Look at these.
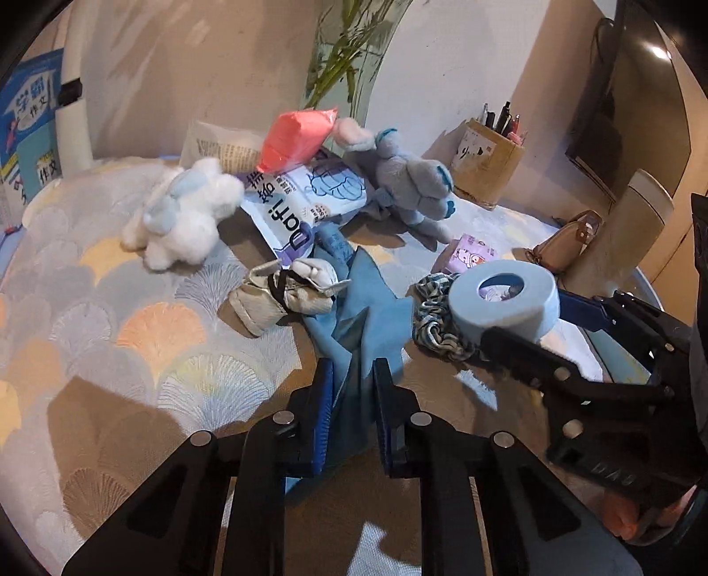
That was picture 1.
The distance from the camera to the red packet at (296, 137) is 0.136 meters.
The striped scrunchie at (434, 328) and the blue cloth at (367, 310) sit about 0.044 meters from each other.
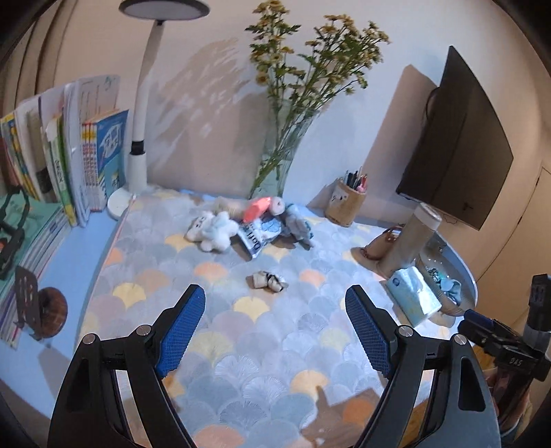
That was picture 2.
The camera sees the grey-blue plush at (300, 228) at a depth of 0.409 meters.
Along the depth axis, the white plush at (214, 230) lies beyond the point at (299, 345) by 0.088 meters.
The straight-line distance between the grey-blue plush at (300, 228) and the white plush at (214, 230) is 0.163 meters.
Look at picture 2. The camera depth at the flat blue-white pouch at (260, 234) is 0.392 meters.
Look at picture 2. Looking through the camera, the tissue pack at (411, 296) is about 0.359 meters away.
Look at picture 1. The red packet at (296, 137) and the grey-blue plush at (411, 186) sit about 0.086 meters from each other.
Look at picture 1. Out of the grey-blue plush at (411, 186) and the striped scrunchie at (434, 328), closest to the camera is the striped scrunchie.
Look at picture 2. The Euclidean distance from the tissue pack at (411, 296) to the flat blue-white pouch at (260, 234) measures 0.340 meters.
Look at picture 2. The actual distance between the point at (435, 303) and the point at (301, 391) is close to 0.348 meters.
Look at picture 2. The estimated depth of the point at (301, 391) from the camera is 0.216 meters.
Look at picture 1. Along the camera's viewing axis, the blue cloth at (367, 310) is 0.142 meters out.
